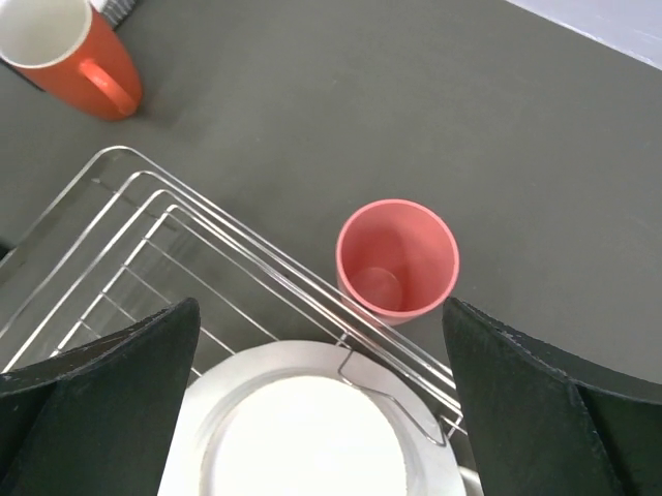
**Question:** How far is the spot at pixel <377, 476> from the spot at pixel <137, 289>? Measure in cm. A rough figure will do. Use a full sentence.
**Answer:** Measured in 3D, the distance from the spot at pixel <377, 476> to the spot at pixel <137, 289> is 27 cm.

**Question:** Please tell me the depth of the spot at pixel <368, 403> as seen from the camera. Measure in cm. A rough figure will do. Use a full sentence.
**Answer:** From the lens, the spot at pixel <368, 403> is about 25 cm away.

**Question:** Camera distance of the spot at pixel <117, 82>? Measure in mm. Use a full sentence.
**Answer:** Relative to the camera, the spot at pixel <117, 82> sits at a depth of 361 mm.

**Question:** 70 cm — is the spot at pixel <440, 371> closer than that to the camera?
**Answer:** yes

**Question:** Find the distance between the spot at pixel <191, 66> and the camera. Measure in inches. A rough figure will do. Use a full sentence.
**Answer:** The camera sees the spot at pixel <191, 66> at a depth of 17 in.

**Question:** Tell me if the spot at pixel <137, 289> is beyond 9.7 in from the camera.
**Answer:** yes

